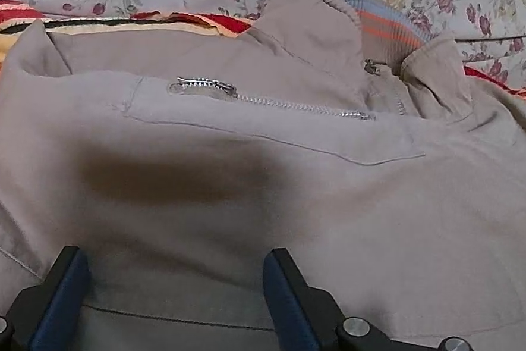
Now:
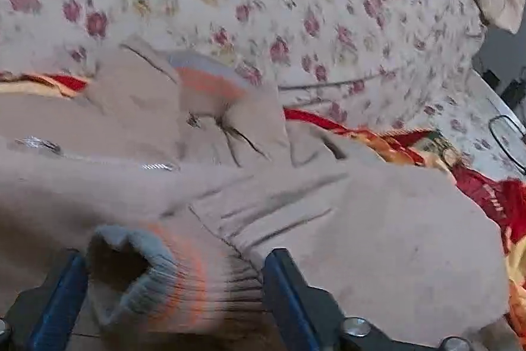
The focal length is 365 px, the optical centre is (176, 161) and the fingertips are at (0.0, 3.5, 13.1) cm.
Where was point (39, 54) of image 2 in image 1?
out of view
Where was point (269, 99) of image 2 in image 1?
[450, 47]
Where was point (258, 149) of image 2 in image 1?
[444, 103]
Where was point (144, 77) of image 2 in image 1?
[320, 13]
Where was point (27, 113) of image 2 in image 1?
[185, 53]
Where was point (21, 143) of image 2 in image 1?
[185, 83]
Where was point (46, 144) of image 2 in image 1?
[218, 84]
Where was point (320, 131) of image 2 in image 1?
[495, 88]
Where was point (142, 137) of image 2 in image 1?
[325, 81]
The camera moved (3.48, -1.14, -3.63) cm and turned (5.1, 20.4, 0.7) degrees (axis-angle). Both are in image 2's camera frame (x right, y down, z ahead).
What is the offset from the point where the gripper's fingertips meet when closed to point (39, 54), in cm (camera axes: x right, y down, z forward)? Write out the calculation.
Same point in image 1: out of view, so can't triangulate
Depth ≈ 27.3 cm
Right of the camera ≈ -11.2 cm
Down from the camera ≈ -8.6 cm
From the fingertips = (right, down, depth) - fingertips = (-11.2, -8.6, 27.3) - (0.0, 3.5, 13.1) = (-11.2, -12.1, 14.2) cm
Would closing now pinch that exact spot? no
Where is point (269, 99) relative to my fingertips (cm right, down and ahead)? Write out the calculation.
Same point in image 1: (450, 47)
Lens distortion: too large to triangulate
Depth ≈ 30.4 cm
Right of the camera ≈ 8.0 cm
Down from the camera ≈ -5.3 cm
From the fingertips = (right, down, depth) - fingertips = (8.0, -5.3, 30.4) - (0.0, 3.5, 13.1) = (8.0, -8.8, 17.3) cm
Would closing now pinch that exact spot? no
